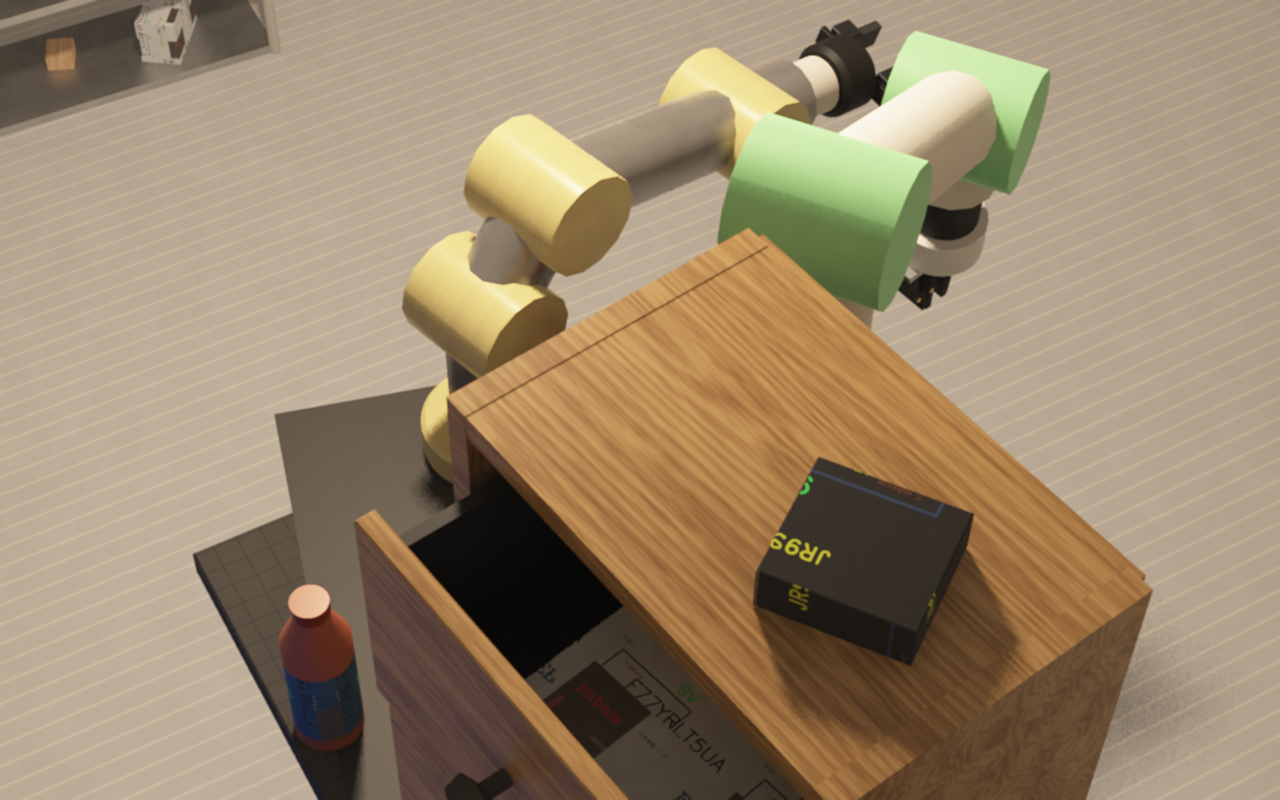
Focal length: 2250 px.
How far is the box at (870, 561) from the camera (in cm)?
101.7
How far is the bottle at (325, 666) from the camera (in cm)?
168.8
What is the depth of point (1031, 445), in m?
3.06
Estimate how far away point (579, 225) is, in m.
1.78
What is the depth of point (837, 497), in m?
1.03
